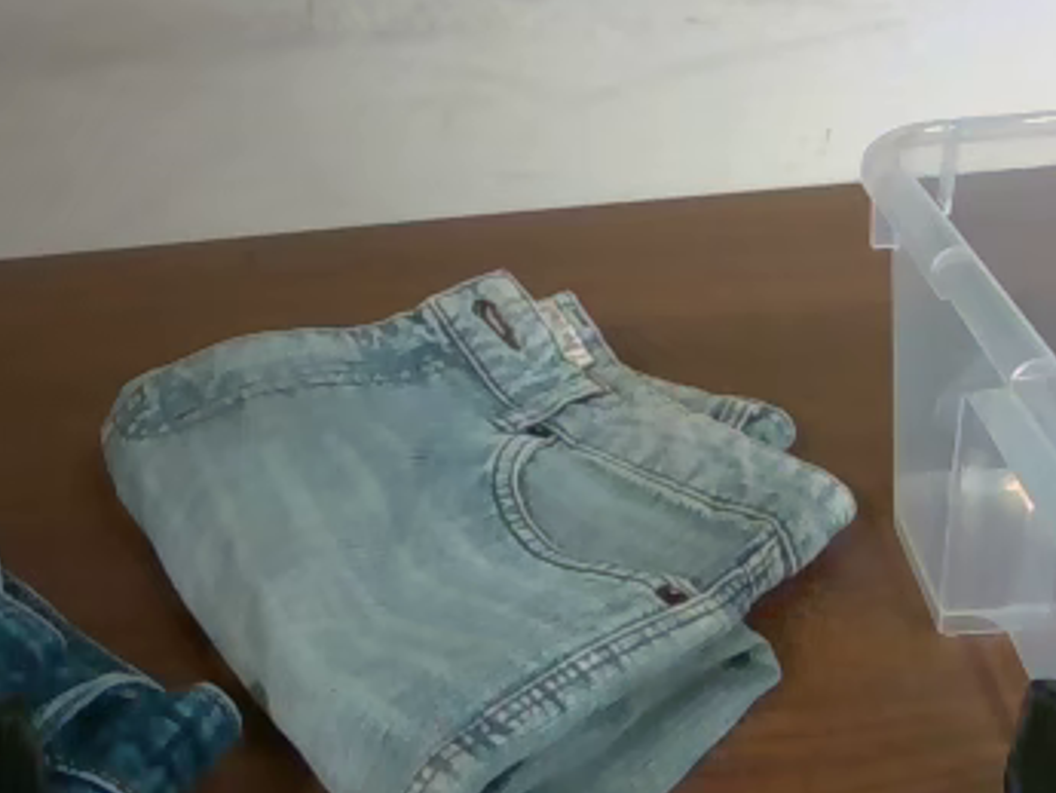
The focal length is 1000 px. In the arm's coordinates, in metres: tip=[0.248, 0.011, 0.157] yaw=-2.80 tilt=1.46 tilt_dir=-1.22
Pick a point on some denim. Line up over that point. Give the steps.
Denim: at (475, 525)
Going straight down, the gripper lands: below the picture
Error right in the picture ≈ -0.035 m
Error up in the picture ≈ 0.194 m
Picture right, in the arm's axes = (cos(yaw), sin(yaw)) = (cos(-2.80), sin(-2.80)) = (-0.942, -0.335)
Picture up, in the arm's axes = (-sin(yaw), cos(yaw)) = (0.335, -0.942)
Move = error right * picture right + error up * picture up = -0.035 * (-0.942, -0.335) + 0.194 * (0.335, -0.942) = (0.098, -0.171) m
New position = tip + move = (0.248, 0.011) + (0.098, -0.171) = (0.346, -0.160) m
Length of the move = sqrt(0.098^2 + (-0.171)^2) = 0.197 m
Lined up before the move (within 0.02 m)? 0.197 >= 0.02, so no
